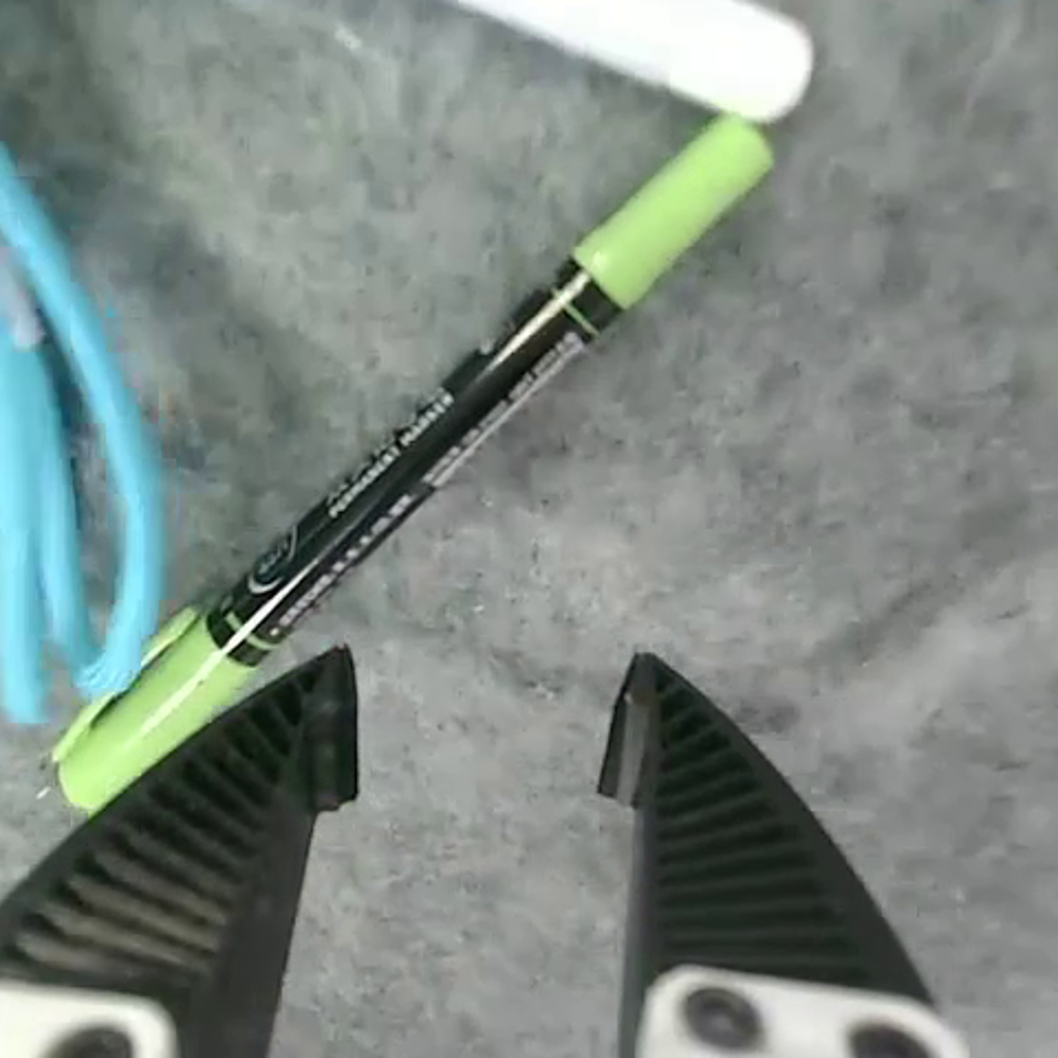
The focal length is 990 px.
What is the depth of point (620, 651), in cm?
16.1
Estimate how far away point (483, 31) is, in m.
0.13
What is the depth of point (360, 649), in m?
0.16
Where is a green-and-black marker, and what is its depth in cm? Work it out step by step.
Position in the image: (210, 651)
Edge pixels: (67, 793), (746, 125)
Size in the image = sqrt((746 - 67)^2 + (793 - 125)^2) = 953 px
Real size ≈ 14.2 cm
Distance = focal length * real size / size in the image = 990 * 14.2 / 953 = 14.8 cm
